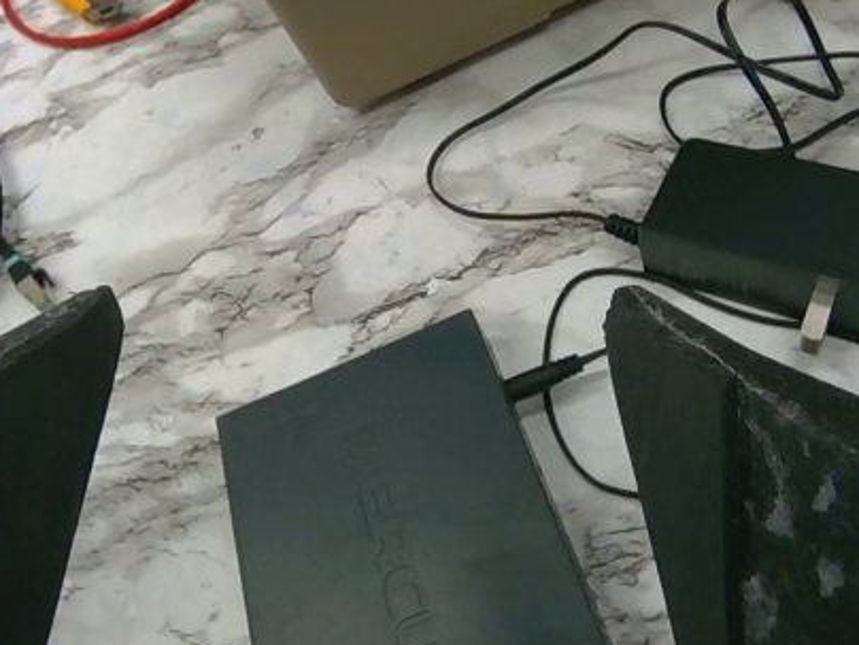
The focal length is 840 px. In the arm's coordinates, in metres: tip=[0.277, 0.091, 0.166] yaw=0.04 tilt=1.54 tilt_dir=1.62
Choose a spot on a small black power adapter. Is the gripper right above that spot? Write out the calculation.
Small black power adapter: at (779, 233)
Going straight down, the gripper lands at: (524, 521)
Error right in the image: about 0.092 m
Error up in the image: about 0.076 m
Image right, in the arm's axes = (cos(yaw), sin(yaw)) = (cos(0.04), sin(0.04)) = (0.999, 0.040)
Image up, in the arm's axes = (-sin(yaw), cos(yaw)) = (-0.040, 0.999)
Move = error right * image right + error up * image up = 0.092 * (0.999, 0.040) + 0.076 * (-0.040, 0.999) = (0.089, 0.080) m
Target = tip + move = (0.277, 0.091) + (0.089, 0.080) = (0.366, 0.171) m
Length of the move = sqrt(0.089^2 + 0.080^2) = 0.120 m
Lined up (within 0.02 m)? 0.120 >= 0.02, so no
